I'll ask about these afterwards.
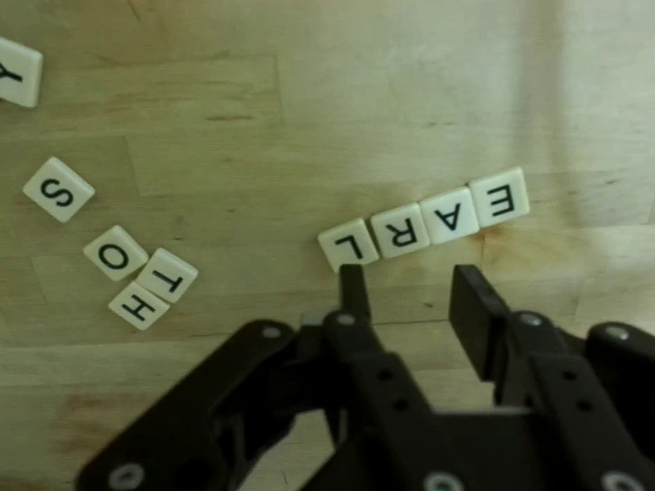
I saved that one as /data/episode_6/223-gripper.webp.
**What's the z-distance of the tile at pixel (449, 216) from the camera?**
18.7 cm

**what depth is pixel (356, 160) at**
18.0 cm

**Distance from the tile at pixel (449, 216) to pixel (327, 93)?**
6.3 cm

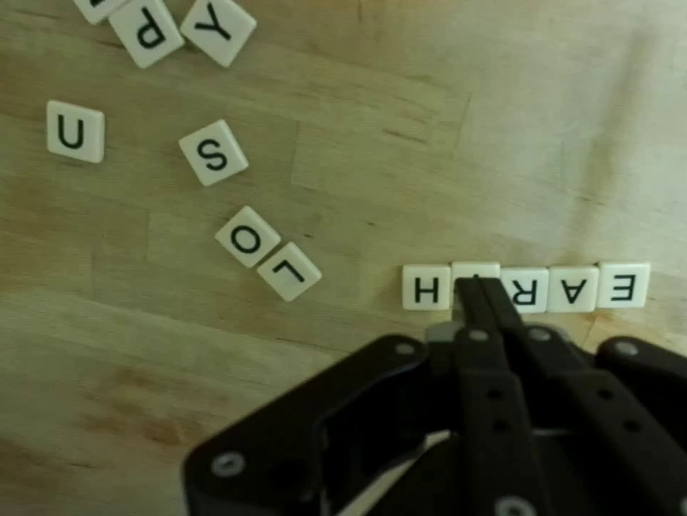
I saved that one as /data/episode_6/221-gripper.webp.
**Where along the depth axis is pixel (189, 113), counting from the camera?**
19.2 cm

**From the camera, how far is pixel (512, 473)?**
7.3 cm

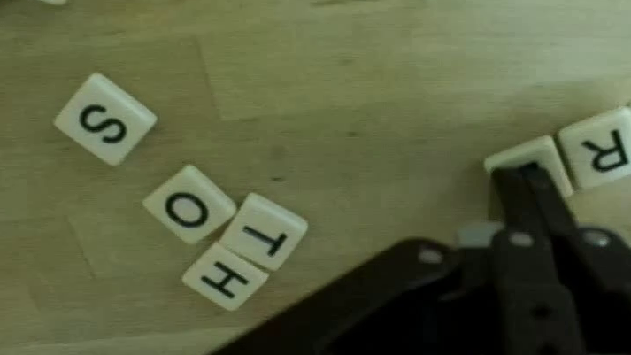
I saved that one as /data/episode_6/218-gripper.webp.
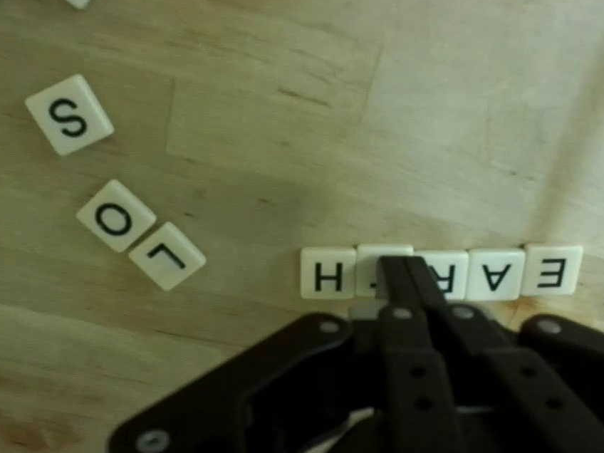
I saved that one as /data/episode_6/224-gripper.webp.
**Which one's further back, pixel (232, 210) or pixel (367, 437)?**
pixel (232, 210)

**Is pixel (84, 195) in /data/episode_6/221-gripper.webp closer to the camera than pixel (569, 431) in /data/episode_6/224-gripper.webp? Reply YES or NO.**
NO

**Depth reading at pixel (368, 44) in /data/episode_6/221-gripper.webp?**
17.6 cm

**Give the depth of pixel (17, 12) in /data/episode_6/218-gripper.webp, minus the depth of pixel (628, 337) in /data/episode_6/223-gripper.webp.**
4.5 cm

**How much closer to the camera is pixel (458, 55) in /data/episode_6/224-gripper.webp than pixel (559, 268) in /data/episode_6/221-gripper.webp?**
4.6 cm

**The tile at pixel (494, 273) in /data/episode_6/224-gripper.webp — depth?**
17.6 cm

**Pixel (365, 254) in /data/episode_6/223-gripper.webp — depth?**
19.7 cm

